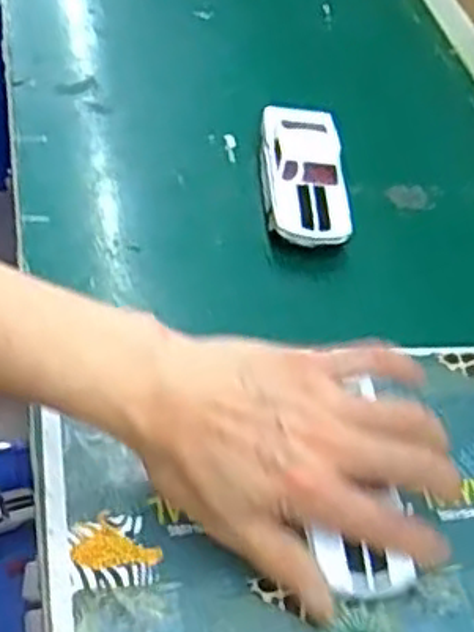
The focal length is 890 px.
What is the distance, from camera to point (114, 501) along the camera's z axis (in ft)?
1.487

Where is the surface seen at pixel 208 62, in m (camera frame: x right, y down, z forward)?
(-0.024, -0.210, 0.760)

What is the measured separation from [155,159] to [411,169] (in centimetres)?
18.9

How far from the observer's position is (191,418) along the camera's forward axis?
0.398 meters

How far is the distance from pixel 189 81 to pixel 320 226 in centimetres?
21.5

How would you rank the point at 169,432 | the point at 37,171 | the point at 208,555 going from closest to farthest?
the point at 169,432 → the point at 208,555 → the point at 37,171

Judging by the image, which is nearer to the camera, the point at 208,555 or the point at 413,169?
the point at 208,555

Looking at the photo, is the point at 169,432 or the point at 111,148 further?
the point at 111,148

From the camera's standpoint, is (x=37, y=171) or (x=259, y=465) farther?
(x=37, y=171)

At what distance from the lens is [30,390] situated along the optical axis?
381mm

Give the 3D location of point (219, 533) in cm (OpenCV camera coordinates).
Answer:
(-0.8, 10.3, 41.7)

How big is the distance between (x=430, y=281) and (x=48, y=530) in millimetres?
318

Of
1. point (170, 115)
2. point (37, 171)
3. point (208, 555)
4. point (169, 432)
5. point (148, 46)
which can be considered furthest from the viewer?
point (148, 46)

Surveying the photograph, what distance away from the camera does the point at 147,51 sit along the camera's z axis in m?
0.761

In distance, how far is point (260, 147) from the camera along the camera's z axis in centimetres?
66.3

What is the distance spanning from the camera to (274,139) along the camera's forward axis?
642 millimetres

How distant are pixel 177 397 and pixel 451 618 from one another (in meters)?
0.176

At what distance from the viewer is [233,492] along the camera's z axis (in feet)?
1.325

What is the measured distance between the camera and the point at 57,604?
0.400 meters

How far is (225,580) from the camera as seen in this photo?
0.428 metres

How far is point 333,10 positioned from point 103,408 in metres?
0.564

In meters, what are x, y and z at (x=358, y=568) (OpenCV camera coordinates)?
(0.058, 0.120, 0.421)

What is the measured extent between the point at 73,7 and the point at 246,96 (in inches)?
7.49
